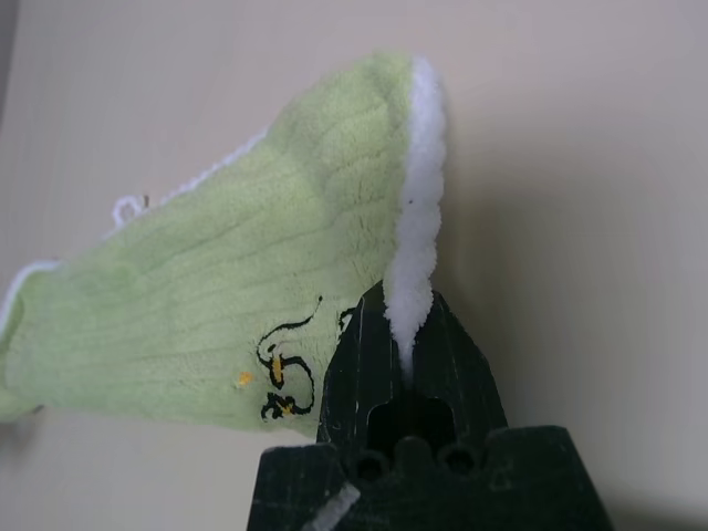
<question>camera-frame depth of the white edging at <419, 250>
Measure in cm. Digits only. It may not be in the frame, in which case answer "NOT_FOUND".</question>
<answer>11.1</answer>
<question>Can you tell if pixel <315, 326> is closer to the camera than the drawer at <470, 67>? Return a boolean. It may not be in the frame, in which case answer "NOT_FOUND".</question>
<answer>NOT_FOUND</answer>
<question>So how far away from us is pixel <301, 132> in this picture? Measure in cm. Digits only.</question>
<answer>15.8</answer>
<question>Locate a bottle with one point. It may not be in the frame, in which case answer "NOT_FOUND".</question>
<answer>NOT_FOUND</answer>
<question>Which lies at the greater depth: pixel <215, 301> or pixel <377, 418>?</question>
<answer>pixel <215, 301></answer>
